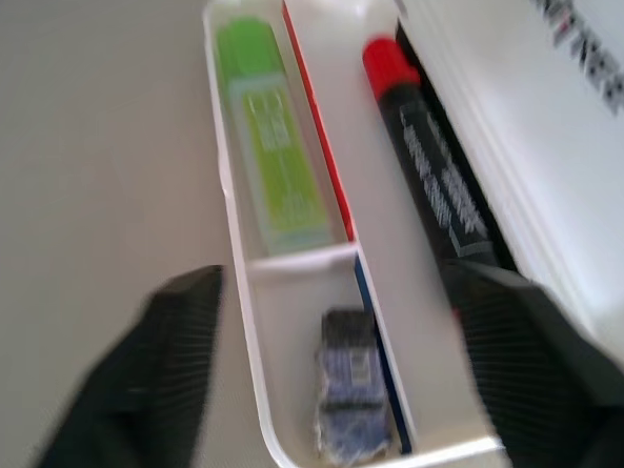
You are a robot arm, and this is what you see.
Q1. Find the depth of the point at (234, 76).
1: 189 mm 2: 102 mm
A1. 1

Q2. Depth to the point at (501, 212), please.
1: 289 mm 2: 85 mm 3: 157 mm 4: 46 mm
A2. 3

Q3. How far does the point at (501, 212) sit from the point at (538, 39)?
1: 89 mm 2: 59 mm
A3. 2

